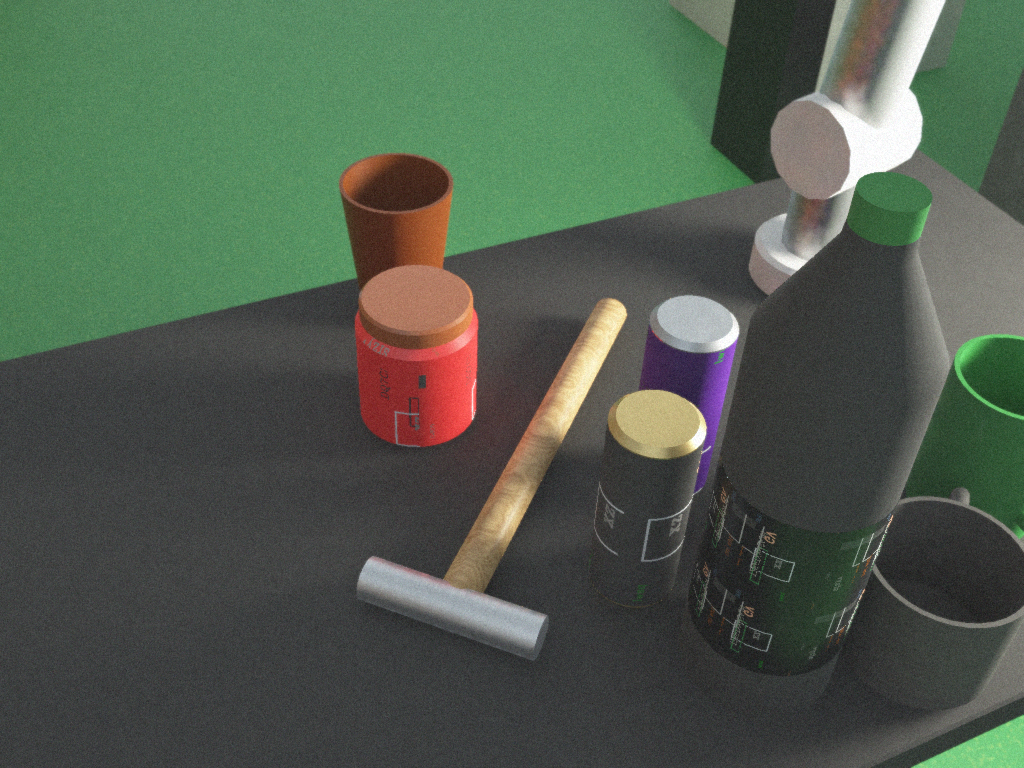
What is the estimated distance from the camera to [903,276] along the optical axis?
46.5 centimetres

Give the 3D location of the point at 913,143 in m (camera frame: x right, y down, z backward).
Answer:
(0.297, -0.178, -0.847)

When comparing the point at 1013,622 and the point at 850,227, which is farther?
the point at 1013,622

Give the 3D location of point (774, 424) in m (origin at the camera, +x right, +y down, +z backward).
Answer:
(0.115, 0.018, -0.503)

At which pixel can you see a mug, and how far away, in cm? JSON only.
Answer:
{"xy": [943, 581], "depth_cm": 69.2}

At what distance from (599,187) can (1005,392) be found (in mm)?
1625

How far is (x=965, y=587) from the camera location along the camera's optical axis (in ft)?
2.236

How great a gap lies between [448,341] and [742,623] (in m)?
0.256

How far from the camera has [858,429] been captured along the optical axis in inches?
19.06

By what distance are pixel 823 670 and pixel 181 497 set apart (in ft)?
1.334

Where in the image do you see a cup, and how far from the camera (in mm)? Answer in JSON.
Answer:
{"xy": [396, 230], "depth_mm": 796}

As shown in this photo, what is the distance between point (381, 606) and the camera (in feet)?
2.187

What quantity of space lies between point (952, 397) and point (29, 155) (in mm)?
2098

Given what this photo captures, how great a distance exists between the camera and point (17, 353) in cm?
186.3

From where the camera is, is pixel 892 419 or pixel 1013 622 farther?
pixel 1013 622

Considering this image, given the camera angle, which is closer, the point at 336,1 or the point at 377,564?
the point at 377,564

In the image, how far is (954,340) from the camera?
2.910 ft

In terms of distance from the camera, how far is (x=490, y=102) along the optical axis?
2556 mm

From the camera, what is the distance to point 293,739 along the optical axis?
610mm
